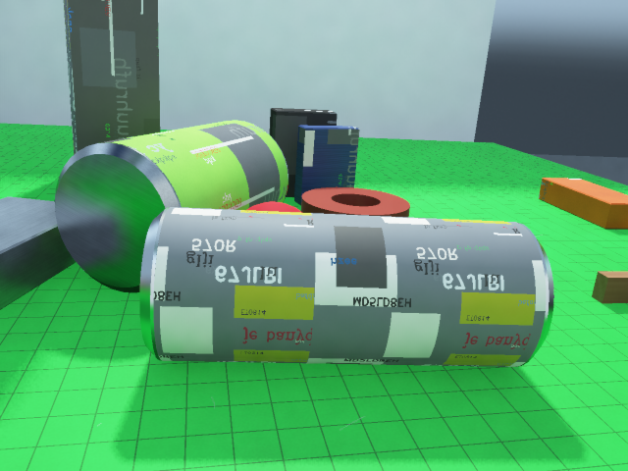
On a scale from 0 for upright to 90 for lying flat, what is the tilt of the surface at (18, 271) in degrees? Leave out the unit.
0
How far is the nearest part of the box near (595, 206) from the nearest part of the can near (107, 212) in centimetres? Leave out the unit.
23.8
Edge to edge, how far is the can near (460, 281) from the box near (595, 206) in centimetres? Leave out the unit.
22.1
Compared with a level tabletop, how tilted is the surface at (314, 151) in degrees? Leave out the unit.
90
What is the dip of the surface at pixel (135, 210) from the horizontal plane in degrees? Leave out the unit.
90
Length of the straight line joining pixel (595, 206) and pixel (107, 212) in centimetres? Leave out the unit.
34.7
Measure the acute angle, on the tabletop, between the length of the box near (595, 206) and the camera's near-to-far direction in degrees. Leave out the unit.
12
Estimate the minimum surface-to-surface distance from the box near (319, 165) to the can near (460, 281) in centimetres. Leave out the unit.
18.3
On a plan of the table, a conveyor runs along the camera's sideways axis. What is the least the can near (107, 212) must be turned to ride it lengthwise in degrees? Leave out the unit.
70
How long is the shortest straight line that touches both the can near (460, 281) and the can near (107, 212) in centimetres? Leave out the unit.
0.9
